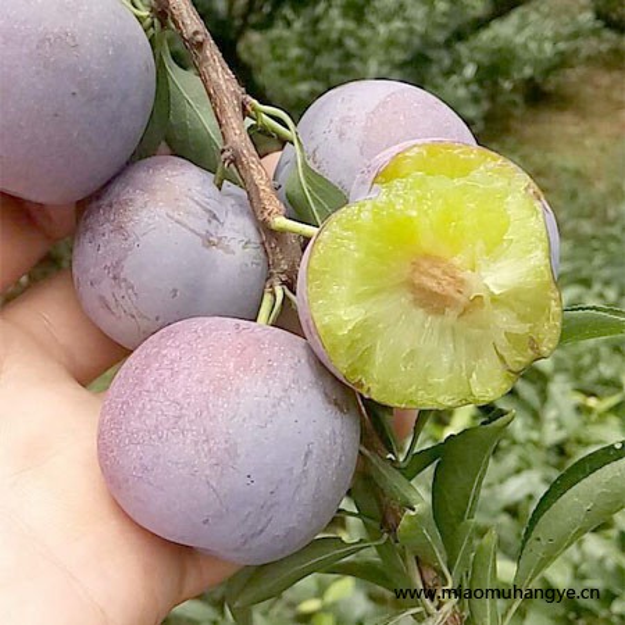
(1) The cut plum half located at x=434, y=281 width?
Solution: Around 0.054 m.
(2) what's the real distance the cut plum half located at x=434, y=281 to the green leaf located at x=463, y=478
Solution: Around 0.064 m.
